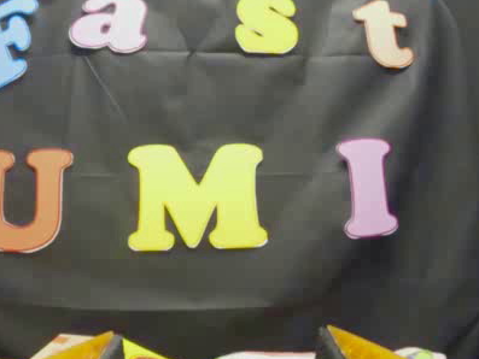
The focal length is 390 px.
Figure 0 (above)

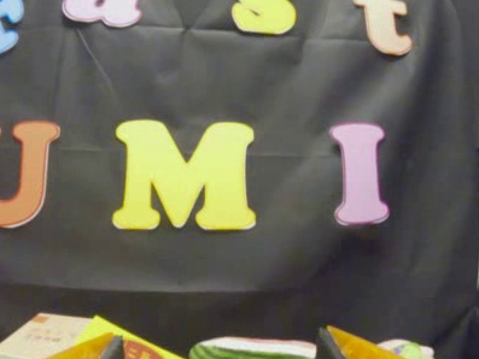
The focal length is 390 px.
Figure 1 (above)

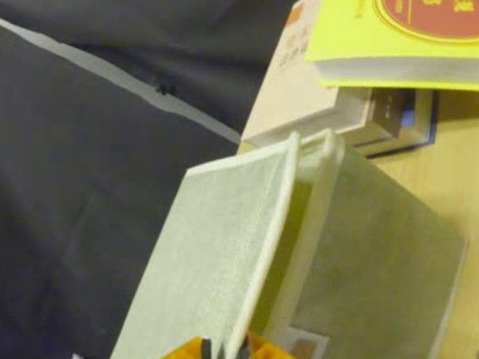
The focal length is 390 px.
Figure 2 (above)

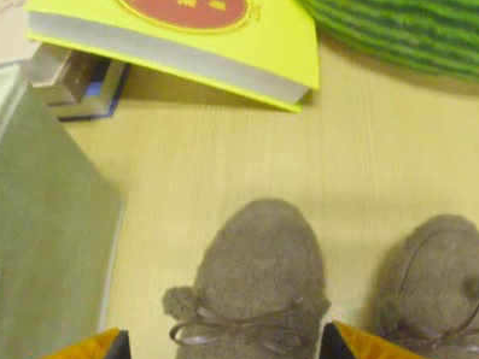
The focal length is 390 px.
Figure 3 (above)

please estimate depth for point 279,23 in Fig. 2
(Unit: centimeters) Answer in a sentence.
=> I'd estimate 67.6 cm.
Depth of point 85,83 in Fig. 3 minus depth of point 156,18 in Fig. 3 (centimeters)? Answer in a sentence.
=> Point 85,83 in Fig. 3 is farther by 5.8 cm.
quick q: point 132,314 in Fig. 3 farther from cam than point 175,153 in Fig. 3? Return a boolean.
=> False
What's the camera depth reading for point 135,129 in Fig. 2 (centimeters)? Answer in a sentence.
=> Point 135,129 in Fig. 2 sits about 104.5 cm away.
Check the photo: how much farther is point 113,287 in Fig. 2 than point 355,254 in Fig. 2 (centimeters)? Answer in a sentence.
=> It's 84.1 cm deeper.
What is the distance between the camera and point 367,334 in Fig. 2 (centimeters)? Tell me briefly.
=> Maybe 19.5 cm.
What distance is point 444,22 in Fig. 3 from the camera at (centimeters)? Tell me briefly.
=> Close to 27.9 cm.
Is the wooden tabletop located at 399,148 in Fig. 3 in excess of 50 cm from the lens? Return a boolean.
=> False
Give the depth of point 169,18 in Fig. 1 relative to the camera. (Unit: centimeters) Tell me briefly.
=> Around 98.7 cm.
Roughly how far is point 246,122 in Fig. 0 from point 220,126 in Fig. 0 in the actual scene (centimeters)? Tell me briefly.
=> Around 7.3 cm.
